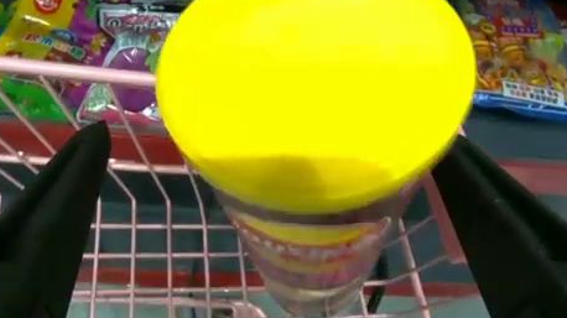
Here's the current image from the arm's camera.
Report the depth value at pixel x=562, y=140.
~499 mm
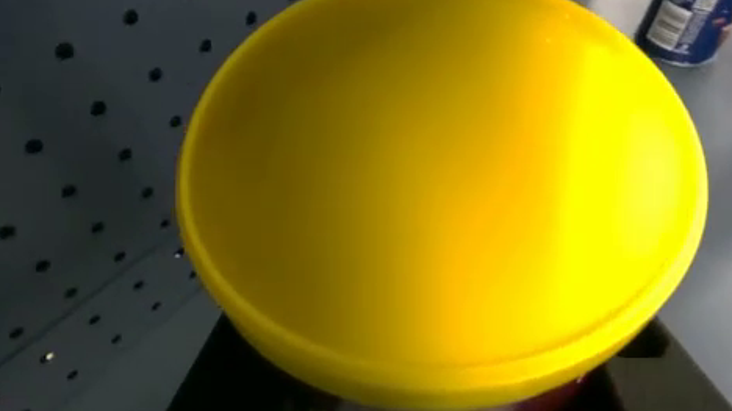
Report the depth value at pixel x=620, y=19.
~435 mm
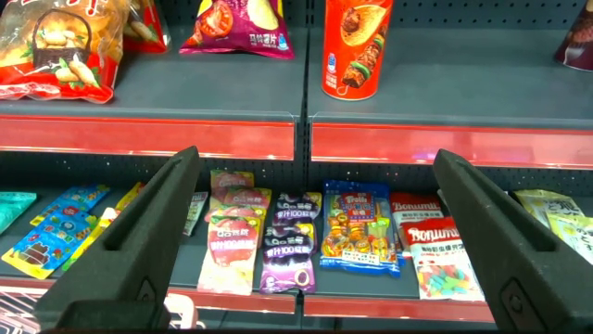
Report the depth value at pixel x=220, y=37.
~415 mm
